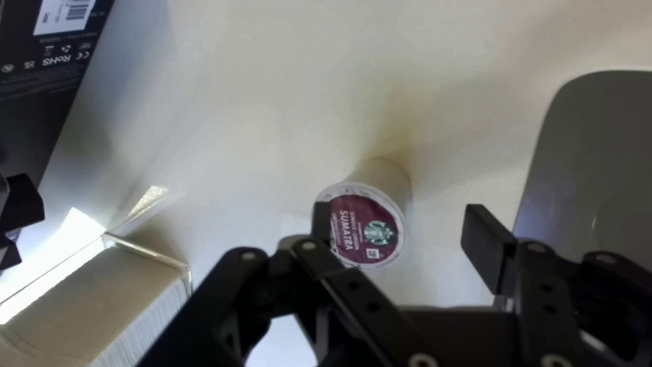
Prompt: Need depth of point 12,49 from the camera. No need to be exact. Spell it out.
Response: twenty centimetres

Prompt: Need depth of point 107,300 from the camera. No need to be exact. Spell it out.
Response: twenty-eight centimetres

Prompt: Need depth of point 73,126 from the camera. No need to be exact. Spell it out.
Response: thirty centimetres

